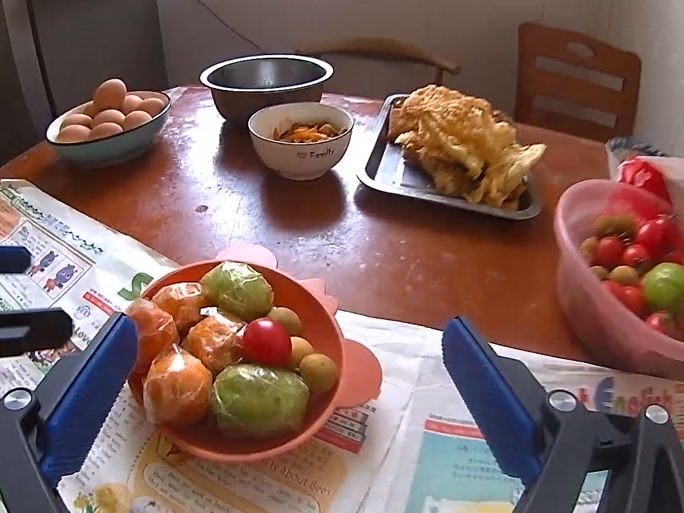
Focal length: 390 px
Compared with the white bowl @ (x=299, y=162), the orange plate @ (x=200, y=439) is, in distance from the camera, closer.
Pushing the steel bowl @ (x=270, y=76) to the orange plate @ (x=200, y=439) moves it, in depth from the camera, closer
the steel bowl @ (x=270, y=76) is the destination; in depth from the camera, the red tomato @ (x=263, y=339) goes farther
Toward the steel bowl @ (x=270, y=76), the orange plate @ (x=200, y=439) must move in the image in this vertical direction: up.
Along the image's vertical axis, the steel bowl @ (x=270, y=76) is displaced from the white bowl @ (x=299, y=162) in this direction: up.
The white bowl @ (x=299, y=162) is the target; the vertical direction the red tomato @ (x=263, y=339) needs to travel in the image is up.
